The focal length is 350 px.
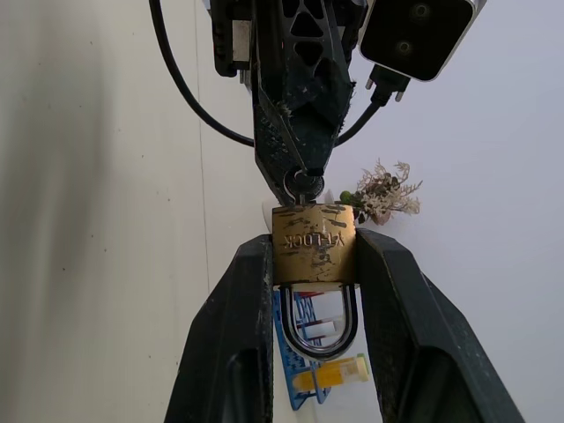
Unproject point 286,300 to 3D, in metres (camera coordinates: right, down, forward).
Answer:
(0.003, 0.026, 0.097)

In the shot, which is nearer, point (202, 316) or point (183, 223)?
point (202, 316)

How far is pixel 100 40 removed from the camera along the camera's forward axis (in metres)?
0.276

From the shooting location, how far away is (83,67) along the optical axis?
0.247 meters

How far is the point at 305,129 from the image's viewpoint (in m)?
0.103

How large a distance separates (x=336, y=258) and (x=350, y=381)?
0.495m

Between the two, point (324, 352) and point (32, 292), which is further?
point (32, 292)

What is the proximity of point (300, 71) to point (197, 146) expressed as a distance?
0.332 m

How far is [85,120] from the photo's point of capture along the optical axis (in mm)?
235

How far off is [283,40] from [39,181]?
155 millimetres

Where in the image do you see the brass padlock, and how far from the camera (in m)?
(312, 251), 0.093 m

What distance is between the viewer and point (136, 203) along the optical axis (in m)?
0.265

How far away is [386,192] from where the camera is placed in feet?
2.239

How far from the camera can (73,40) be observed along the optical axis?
244mm

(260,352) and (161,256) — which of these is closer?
(260,352)

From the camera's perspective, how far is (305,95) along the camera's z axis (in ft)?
0.338

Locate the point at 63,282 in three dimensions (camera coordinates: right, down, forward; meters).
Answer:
(-0.113, 0.039, 0.181)
